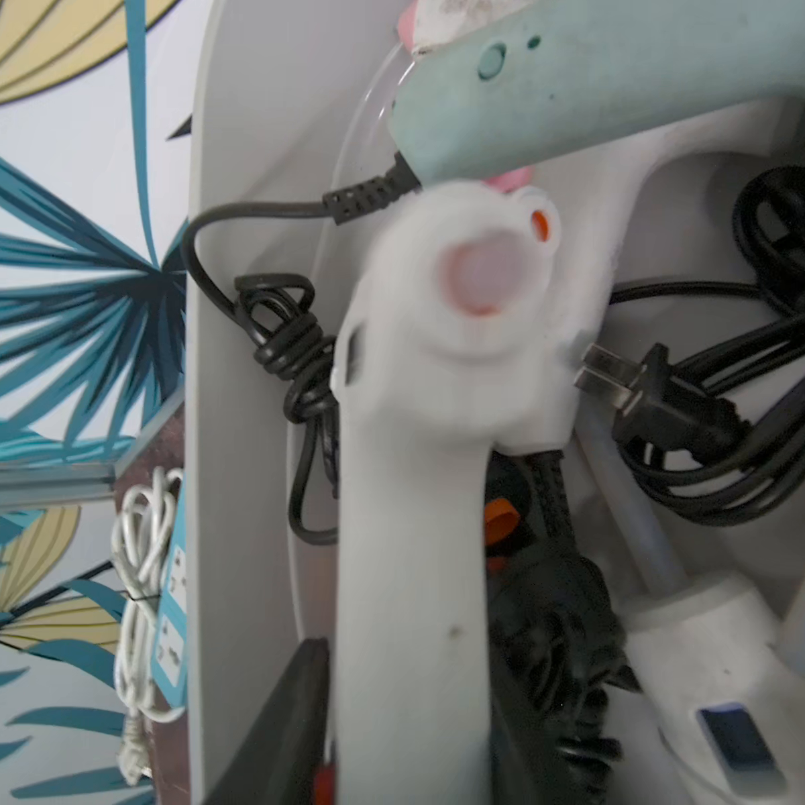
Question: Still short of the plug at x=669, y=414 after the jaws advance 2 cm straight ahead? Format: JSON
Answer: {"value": true}

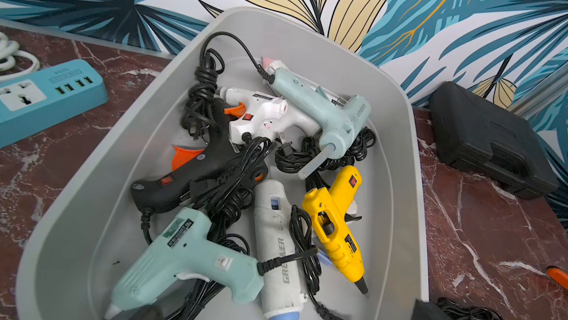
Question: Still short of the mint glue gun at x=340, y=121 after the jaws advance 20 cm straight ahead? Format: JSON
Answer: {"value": true}

